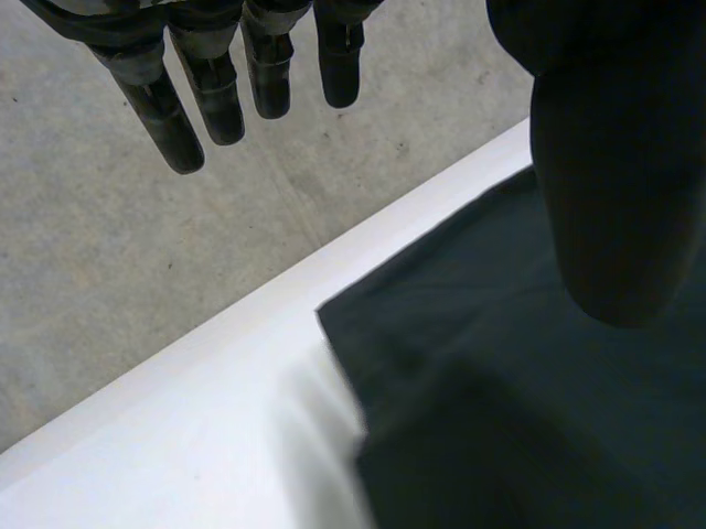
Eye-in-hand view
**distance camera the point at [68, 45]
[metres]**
around 0.550 m

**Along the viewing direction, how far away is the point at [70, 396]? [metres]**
around 0.608 m

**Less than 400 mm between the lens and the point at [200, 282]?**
no

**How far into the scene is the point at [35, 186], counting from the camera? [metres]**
around 0.558 m

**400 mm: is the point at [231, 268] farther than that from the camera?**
yes

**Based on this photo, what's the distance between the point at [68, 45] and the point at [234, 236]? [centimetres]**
around 31.9 cm

